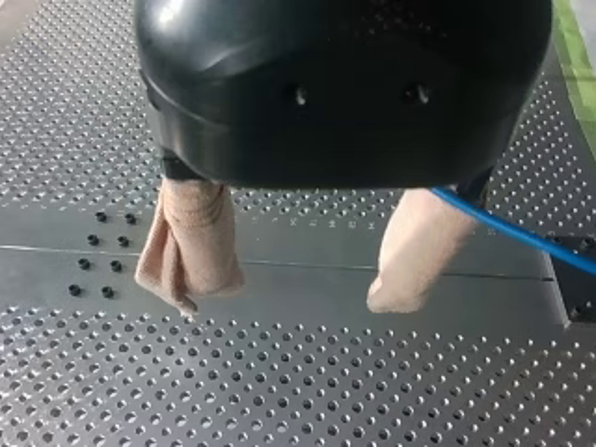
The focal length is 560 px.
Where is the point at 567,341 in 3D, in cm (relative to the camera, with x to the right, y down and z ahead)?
(22.9, 10.1, 48.9)

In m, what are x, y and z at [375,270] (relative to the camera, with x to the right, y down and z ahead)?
(0.072, 0.044, 0.526)

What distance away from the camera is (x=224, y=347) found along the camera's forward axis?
19.10 inches

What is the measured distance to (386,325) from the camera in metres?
0.504

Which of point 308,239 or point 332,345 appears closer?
point 332,345

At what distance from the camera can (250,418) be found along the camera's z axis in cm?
44.6

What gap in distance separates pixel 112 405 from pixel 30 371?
0.262ft

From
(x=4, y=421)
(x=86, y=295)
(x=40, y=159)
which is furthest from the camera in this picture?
(x=40, y=159)

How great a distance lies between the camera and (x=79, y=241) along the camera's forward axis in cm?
55.0

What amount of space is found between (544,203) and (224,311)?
1.147ft

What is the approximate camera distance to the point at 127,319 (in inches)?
19.65

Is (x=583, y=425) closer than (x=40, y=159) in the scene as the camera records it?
Yes

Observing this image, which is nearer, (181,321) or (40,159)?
(181,321)

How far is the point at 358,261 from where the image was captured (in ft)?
1.724

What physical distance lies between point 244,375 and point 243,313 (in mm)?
57

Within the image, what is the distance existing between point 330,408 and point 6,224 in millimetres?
369

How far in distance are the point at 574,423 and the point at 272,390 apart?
23.6 cm

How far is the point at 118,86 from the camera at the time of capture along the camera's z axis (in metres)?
0.715

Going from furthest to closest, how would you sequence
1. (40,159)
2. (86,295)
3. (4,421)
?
(40,159), (86,295), (4,421)

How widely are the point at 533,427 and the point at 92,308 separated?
0.382 metres

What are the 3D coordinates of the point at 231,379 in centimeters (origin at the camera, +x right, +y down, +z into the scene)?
(-5.5, 13.0, 46.8)

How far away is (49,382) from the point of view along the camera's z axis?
45.9 cm

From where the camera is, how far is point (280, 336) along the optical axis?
0.494 meters
